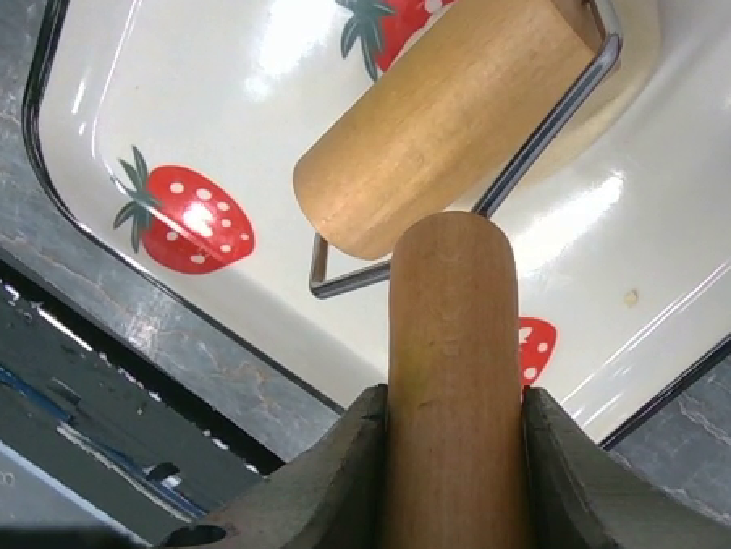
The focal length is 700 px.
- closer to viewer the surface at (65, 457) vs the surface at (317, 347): surface at (317, 347)
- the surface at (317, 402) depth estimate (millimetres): 339
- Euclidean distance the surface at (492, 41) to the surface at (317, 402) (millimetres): 208
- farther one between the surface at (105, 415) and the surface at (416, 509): surface at (105, 415)
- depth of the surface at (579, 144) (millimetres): 233
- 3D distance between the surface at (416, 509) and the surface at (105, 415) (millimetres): 326
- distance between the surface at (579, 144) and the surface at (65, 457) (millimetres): 346
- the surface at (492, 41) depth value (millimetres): 178
